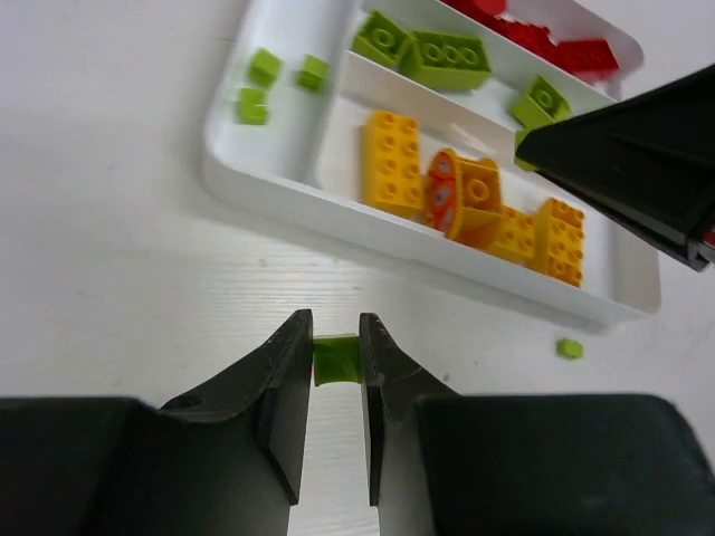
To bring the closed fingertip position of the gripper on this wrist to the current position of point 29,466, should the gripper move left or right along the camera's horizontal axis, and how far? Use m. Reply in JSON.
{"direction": "left", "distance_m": 0.017}

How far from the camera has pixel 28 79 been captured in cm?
22.4

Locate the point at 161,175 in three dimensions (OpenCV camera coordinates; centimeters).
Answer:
(-10.8, -5.4, 23.6)

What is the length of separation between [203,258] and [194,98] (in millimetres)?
98

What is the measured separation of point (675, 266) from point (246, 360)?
0.420 metres

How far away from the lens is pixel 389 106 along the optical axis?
294 mm

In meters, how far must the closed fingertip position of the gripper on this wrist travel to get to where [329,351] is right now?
0.016

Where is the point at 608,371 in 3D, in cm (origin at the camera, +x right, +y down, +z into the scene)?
(18.4, 7.2, 32.2)

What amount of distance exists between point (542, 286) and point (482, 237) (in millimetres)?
55

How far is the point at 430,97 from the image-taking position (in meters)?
0.282

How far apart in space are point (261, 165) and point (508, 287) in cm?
17.8

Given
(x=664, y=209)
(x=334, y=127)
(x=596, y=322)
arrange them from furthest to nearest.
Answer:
(x=596, y=322) > (x=334, y=127) > (x=664, y=209)

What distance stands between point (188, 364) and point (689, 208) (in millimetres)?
221

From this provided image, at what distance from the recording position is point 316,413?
234mm

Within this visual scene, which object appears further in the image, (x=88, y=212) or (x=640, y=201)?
(x=88, y=212)

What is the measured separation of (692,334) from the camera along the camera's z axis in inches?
14.54

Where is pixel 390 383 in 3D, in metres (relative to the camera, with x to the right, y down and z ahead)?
(0.006, 0.021, 0.085)

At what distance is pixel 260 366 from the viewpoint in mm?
95

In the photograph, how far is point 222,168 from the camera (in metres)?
0.209

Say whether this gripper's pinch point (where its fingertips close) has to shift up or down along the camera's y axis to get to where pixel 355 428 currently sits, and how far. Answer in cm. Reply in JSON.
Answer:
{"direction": "down", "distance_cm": 6.9}

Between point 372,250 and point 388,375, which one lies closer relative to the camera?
point 388,375

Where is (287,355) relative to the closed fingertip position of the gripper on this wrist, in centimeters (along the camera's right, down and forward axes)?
(-1.1, 0.3, -4.7)

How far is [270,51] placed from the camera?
28.1cm

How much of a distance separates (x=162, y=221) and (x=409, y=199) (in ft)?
0.455

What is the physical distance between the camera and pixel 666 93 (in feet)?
0.531

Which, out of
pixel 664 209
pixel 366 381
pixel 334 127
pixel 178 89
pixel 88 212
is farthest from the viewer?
pixel 334 127

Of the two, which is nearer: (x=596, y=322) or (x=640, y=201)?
(x=640, y=201)
